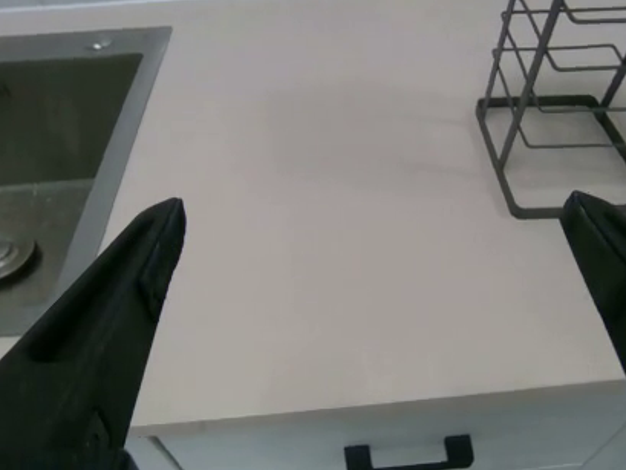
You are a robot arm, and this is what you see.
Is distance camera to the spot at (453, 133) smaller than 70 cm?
Yep.
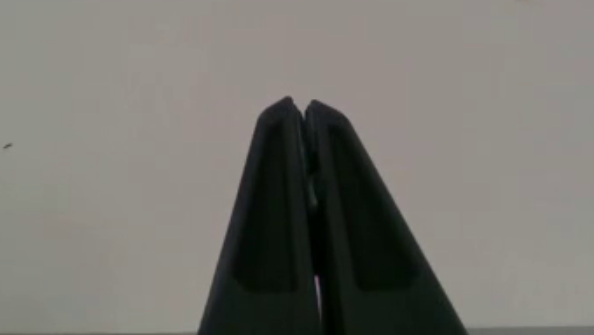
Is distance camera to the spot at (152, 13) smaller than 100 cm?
Yep.
